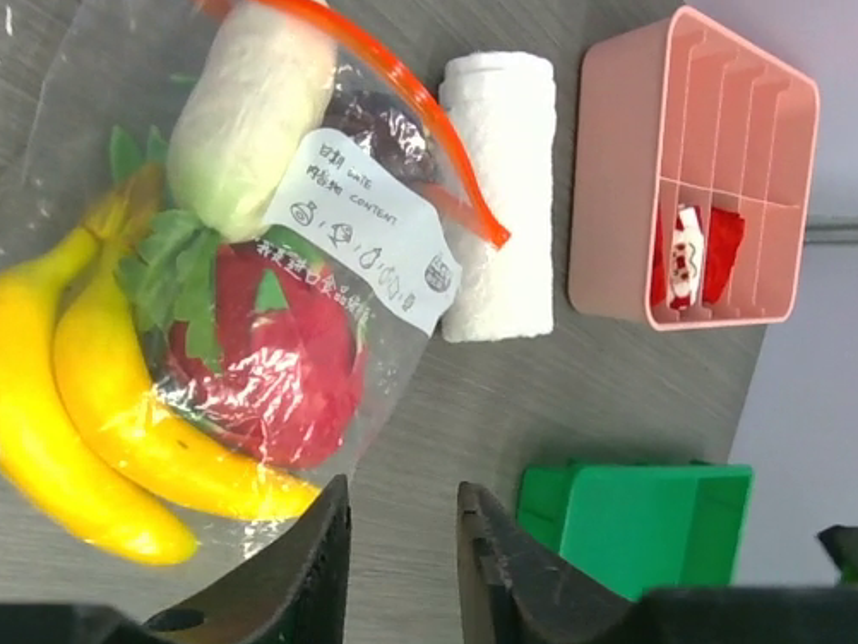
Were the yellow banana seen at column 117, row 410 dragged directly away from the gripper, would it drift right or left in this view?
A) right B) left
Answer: B)
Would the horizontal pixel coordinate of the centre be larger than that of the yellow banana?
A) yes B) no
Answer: A)
